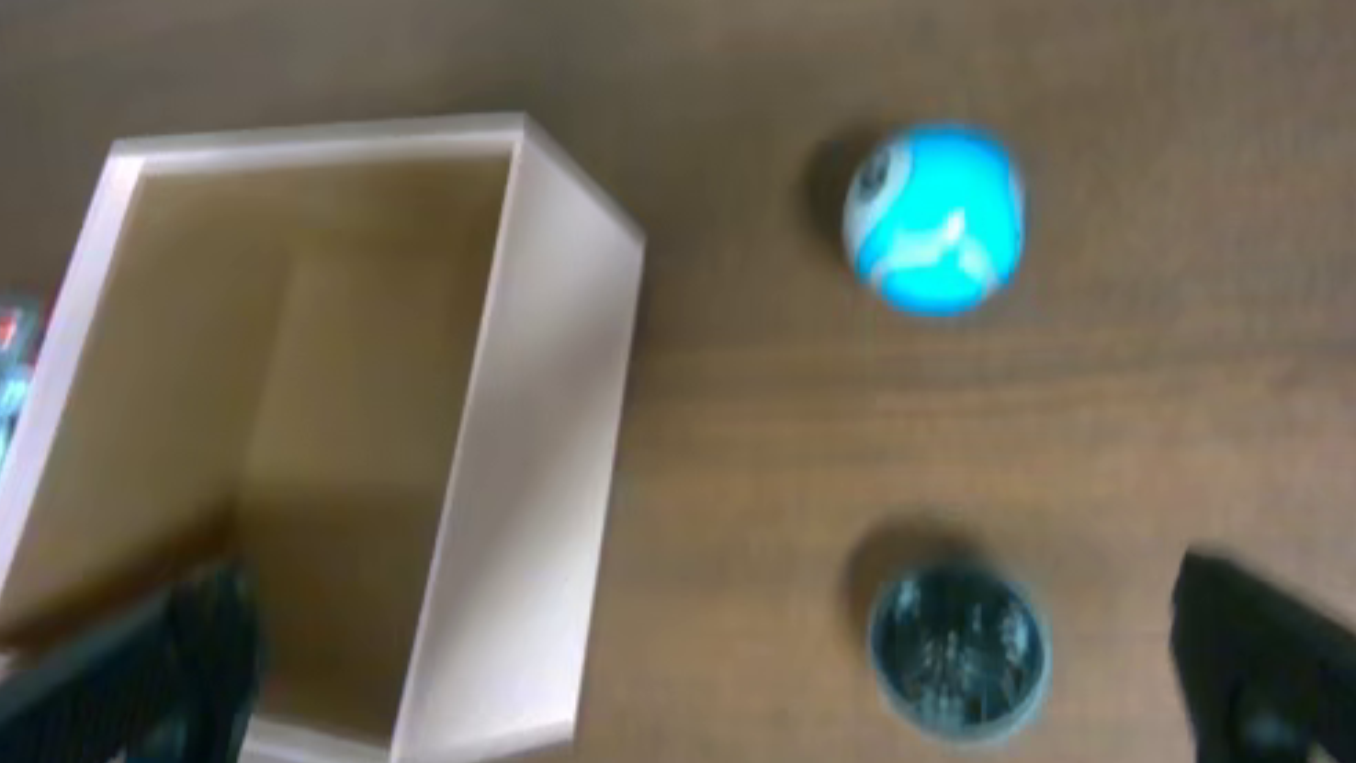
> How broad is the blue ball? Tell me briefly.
About 2.2 in.
